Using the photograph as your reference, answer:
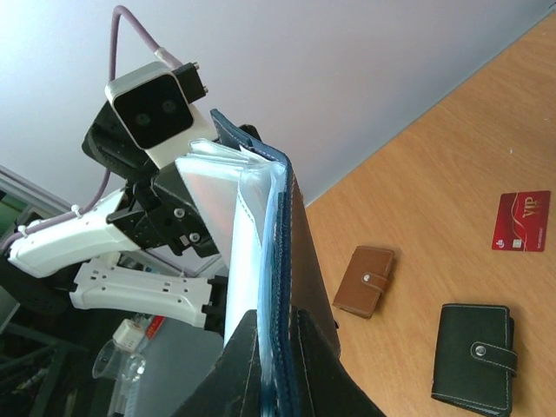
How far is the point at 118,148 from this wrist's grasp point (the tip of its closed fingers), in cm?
25.0

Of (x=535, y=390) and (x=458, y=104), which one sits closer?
(x=535, y=390)

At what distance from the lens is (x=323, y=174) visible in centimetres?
78.4

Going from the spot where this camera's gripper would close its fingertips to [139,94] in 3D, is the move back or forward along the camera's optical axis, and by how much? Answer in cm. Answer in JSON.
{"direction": "forward", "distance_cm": 11.2}

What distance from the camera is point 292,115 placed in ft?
2.27

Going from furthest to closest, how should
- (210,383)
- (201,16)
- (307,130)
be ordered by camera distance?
(307,130) > (201,16) > (210,383)

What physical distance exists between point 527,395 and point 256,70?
0.60 metres

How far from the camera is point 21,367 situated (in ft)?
10.12

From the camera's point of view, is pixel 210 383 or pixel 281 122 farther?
pixel 281 122

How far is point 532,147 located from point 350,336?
1.192ft

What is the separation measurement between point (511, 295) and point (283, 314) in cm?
40.9

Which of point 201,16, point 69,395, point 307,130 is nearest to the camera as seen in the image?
point 201,16

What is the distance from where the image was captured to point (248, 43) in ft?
1.98

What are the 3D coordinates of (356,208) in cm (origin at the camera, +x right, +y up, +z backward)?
(15.1, -0.5, -63.5)

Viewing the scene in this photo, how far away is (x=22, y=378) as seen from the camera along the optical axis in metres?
3.03

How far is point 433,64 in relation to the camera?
0.66 m

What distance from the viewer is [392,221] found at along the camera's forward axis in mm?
561

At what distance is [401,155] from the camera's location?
629 mm

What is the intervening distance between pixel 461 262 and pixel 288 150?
414 millimetres

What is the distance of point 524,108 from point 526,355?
0.36 meters

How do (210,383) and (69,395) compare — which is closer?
(210,383)

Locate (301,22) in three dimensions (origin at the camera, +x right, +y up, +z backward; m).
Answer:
(0.046, 0.321, -0.593)

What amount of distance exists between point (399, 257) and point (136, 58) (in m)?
0.54

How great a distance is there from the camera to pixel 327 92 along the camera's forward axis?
672 mm

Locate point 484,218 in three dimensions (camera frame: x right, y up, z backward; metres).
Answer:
(0.279, -0.017, -0.452)

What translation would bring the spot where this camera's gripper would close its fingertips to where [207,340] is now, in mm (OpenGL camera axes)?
(-146, -251, -628)

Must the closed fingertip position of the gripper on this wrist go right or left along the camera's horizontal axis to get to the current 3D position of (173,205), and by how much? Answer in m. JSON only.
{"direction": "left", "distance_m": 0.070}
